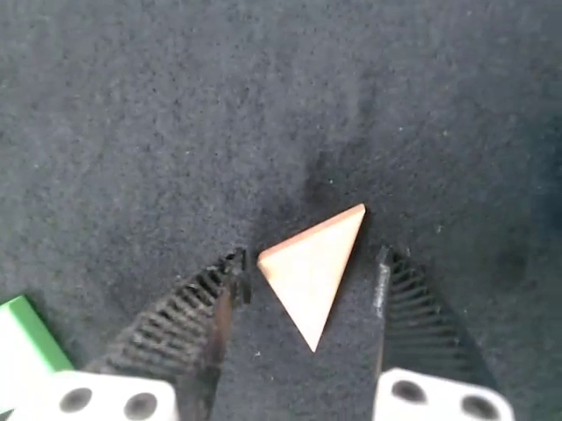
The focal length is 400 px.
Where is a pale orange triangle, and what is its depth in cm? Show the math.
Location: (313, 263)
Edges: (263, 251), (341, 278)
Size in the image = sqrt((341 - 263)**2 + (278 - 251)**2) = 83 px
Actual size ~ 2.6 cm
Distance from the camera = focal length * actual size / size in the image = 400 * 2.6 / 83 = 12.5 cm
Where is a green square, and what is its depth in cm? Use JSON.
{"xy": [22, 352], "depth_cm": 14.1}
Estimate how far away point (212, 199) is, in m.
0.125
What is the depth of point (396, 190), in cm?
11.8
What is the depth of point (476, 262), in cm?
12.2
